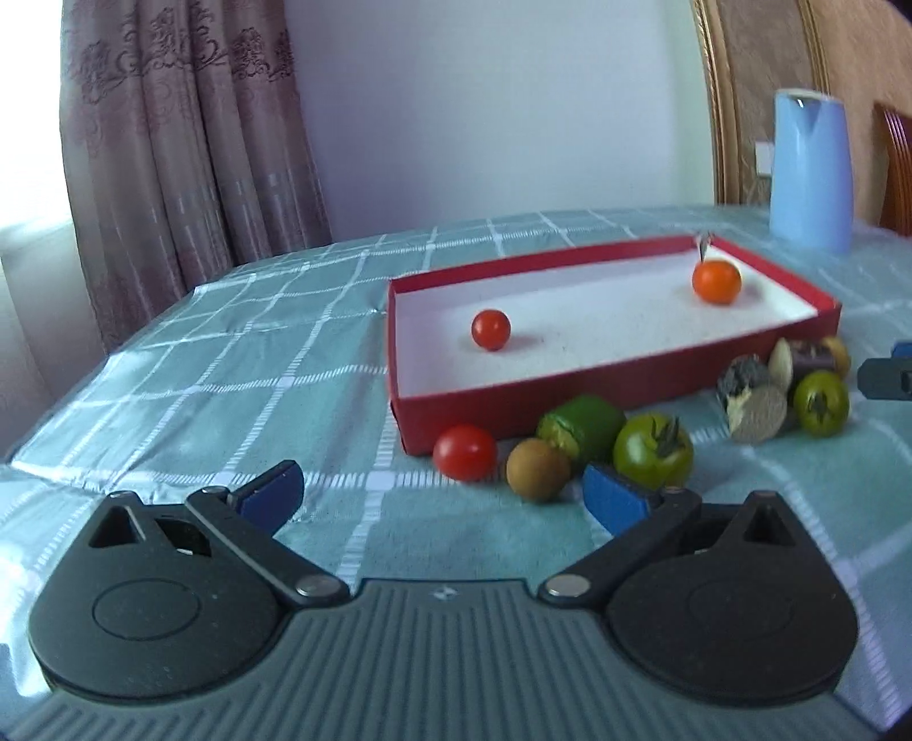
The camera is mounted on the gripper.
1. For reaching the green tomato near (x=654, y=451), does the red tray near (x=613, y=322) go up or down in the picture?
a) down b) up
a
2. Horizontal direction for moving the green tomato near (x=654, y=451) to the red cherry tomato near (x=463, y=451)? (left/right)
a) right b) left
b
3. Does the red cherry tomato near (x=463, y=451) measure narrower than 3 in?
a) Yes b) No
a
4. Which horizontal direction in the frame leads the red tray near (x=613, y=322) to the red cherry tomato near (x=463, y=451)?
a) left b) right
a
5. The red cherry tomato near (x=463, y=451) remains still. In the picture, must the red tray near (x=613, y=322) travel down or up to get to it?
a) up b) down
b
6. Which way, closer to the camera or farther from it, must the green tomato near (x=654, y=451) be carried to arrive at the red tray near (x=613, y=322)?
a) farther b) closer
a
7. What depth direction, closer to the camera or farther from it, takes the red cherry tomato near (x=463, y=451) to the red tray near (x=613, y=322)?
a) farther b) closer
a
